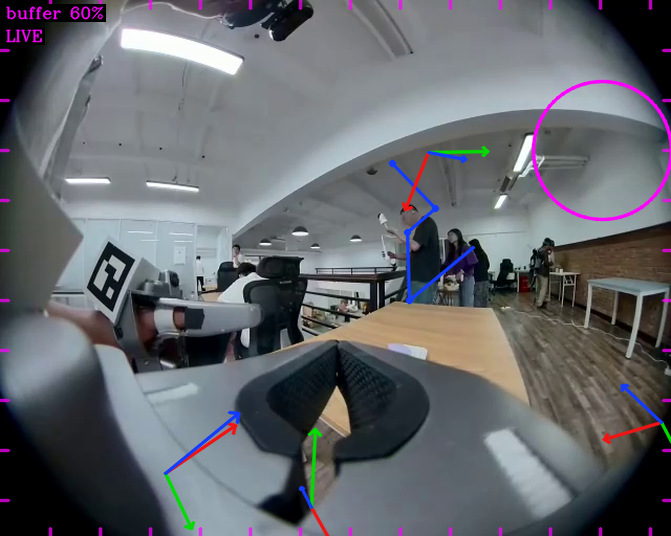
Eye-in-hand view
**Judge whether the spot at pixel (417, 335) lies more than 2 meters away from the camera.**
no

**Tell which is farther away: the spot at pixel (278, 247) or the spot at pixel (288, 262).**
spot at pixel (278, 247)

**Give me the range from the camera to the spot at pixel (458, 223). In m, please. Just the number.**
5.16

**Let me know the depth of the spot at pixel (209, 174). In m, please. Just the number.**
3.30

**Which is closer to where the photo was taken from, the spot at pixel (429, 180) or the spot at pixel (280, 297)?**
spot at pixel (280, 297)

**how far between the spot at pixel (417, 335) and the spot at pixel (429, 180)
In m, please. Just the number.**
5.00

